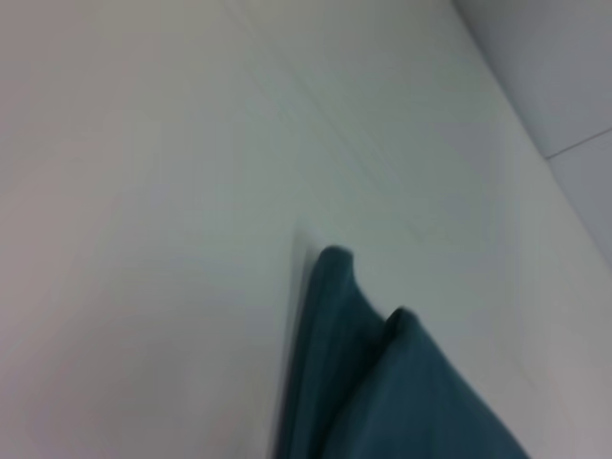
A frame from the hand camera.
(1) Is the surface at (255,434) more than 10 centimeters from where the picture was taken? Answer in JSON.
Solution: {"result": true}
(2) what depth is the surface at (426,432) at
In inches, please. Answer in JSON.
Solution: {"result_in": 10.6}
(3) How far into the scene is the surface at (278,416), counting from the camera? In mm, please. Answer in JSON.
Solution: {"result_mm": 216}
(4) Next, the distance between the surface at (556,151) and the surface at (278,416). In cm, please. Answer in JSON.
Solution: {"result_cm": 91.8}
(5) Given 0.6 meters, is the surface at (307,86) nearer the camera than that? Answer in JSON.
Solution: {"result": true}
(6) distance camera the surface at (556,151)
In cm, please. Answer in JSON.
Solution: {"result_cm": 99.4}
